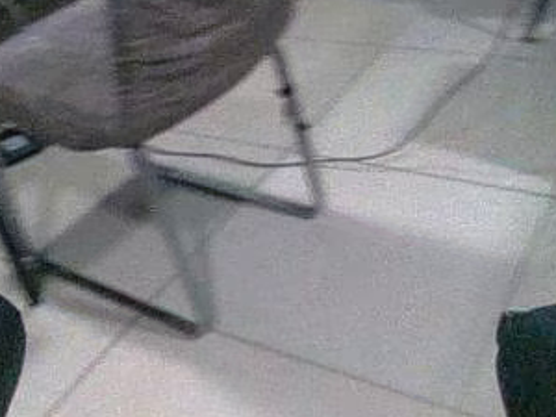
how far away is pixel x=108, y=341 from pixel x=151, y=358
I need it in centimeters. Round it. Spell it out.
Nine centimetres

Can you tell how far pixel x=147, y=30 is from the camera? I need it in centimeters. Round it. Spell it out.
Ninety-five centimetres

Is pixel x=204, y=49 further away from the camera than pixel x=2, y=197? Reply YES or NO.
NO

